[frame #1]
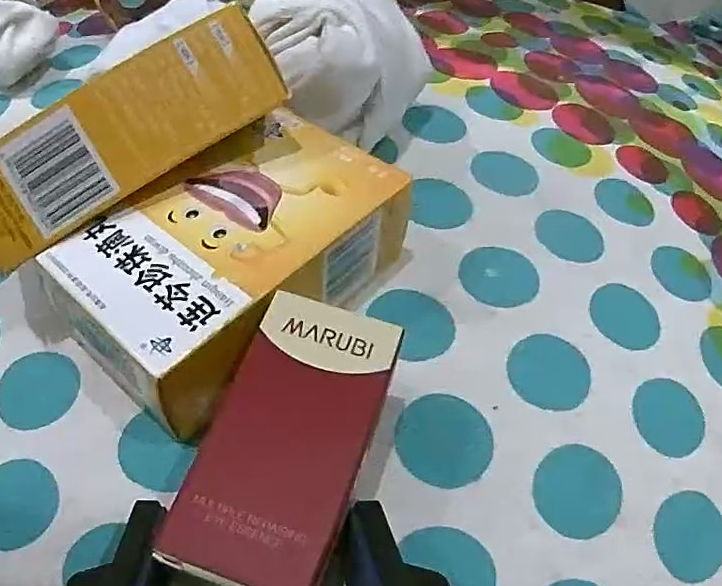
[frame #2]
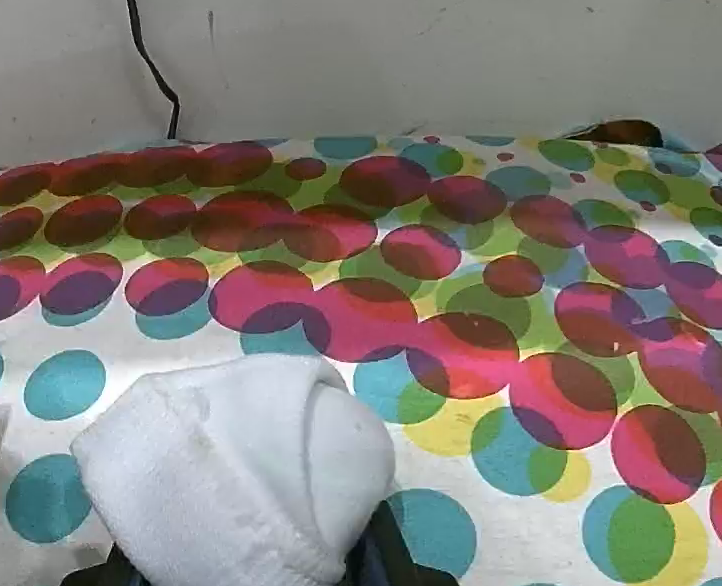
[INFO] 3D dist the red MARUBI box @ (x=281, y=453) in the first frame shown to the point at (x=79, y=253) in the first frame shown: 7.0 cm
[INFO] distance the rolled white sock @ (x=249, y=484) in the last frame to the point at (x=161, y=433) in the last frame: 1.6 cm
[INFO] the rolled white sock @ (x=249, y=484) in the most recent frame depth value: 8.3 cm
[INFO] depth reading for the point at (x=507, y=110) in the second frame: 24.3 cm
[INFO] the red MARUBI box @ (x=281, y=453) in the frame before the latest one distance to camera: 10.6 cm
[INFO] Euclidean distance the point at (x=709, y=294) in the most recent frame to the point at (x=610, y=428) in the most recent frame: 7.2 cm
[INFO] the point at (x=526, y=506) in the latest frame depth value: 12.9 cm
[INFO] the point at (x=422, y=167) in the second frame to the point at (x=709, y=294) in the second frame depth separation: 4.3 cm
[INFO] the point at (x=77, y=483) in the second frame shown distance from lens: 13.0 cm
